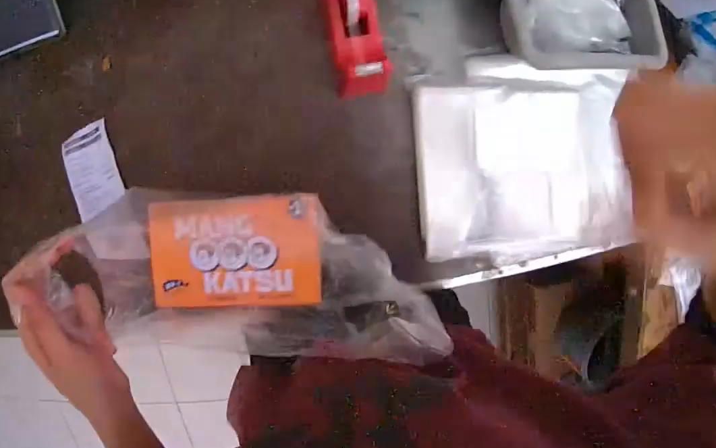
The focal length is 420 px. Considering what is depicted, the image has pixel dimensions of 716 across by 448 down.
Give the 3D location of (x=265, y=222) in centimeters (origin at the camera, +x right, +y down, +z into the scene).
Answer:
(-9.1, -0.1, 40.3)

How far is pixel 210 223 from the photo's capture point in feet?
1.304

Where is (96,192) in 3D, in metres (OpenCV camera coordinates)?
(-0.349, -0.038, 0.472)

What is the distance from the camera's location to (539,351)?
132.7 centimetres

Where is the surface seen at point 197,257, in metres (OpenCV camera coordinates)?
(-0.161, 0.035, 0.395)

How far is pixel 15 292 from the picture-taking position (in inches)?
7.20

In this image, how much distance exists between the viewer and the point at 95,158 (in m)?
0.476

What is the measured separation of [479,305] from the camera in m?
1.523

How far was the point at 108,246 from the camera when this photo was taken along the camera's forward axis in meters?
0.490

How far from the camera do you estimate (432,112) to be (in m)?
0.507

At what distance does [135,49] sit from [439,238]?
1.641 feet

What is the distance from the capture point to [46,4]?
389 millimetres

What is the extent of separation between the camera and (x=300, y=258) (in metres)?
0.406
